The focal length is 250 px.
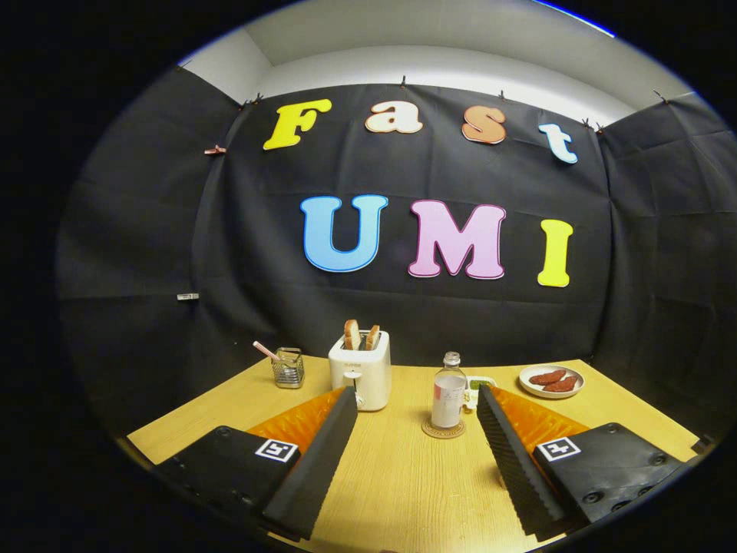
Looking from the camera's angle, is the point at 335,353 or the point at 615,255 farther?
the point at 615,255

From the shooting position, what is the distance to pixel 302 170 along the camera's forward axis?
850mm

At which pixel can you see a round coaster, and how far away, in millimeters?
(443, 432), 365 millimeters

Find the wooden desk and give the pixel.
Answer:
[401, 491]

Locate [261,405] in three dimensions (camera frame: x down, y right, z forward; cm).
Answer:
(33.6, -27.4, 48.3)

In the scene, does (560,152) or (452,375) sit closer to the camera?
(452,375)

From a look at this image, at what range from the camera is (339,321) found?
0.823m

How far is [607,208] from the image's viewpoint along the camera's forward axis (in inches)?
28.39

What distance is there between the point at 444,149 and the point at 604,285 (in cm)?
95.4

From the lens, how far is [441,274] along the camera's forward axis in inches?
30.95

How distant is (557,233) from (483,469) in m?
0.930

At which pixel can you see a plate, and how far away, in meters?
[551, 381], 0.477 meters

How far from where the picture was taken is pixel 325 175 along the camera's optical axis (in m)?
0.839

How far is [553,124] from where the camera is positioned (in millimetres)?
758

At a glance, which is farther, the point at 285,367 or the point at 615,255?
the point at 615,255

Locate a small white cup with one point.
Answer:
(478, 384)

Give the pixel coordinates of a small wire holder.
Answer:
(288, 367)

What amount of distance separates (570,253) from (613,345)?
1.766 ft

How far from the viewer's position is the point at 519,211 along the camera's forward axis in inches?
30.16

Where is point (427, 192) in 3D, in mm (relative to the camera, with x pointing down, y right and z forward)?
(-331, 190, 796)

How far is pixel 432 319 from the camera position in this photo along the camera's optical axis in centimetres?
78.9

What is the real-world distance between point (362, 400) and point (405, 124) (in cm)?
105.9

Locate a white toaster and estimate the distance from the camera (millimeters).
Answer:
(361, 370), 464 millimeters
